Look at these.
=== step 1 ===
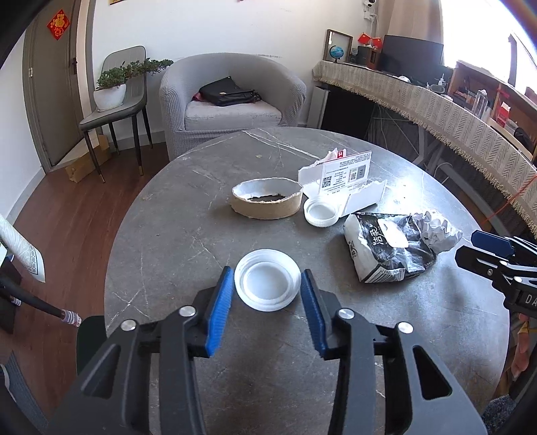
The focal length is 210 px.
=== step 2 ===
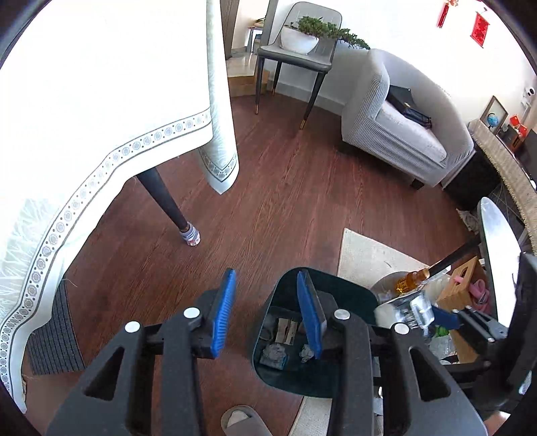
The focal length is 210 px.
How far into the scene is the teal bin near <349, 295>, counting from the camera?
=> 38.7 cm
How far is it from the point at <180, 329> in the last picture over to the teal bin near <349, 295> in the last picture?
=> 39.5 cm
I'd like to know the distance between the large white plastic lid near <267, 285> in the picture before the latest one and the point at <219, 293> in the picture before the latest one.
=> 3.9 cm
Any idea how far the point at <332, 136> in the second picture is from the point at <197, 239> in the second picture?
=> 102.1 cm
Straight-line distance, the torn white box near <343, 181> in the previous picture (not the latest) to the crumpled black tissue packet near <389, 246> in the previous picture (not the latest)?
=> 8.4 cm
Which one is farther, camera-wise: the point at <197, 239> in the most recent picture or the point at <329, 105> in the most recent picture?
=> The point at <329, 105> in the most recent picture
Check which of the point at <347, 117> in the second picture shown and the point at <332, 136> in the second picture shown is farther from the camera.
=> The point at <332, 136> in the second picture shown
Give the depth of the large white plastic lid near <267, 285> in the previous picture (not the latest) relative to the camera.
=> 12.4 cm
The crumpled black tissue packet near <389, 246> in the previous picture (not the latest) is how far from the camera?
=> 12.8 cm
